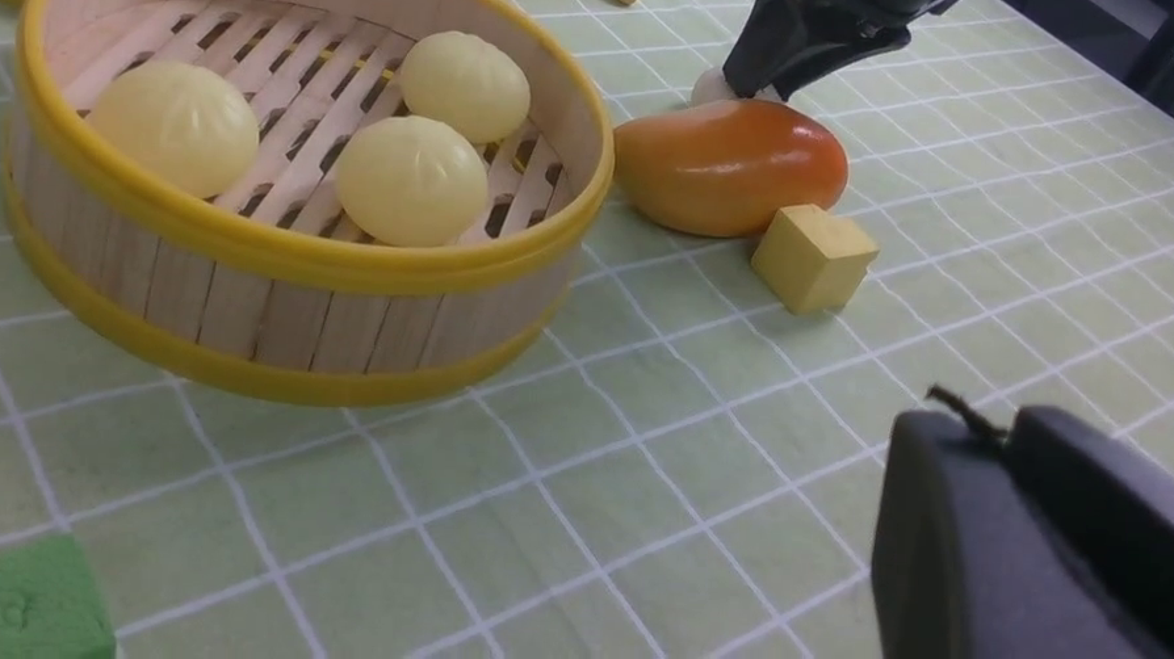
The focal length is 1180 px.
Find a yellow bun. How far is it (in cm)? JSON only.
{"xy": [171, 116], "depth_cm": 39.7}
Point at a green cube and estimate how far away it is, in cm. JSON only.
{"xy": [13, 604], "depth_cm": 27.6}
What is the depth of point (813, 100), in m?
0.739
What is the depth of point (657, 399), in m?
0.462
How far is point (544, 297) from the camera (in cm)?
43.6
